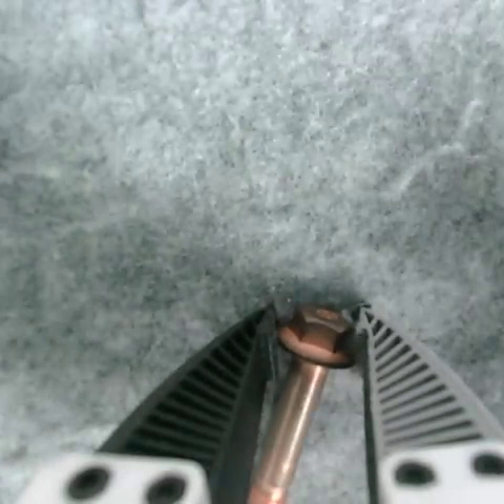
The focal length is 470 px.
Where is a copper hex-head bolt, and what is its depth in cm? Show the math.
Position in the image: (316, 335)
Endpoints: (292, 479), (322, 308)
Size in the image = sqrt((322 - 292)^2 + (479 - 308)^2) = 174 px
Actual size: about 4.3 cm
Depth = focal length * actual size / size in the image = 470 * 4.3 / 174 = 11.6 cm
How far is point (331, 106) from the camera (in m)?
0.117
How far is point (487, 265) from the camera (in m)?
0.123
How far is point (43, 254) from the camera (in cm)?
11.9
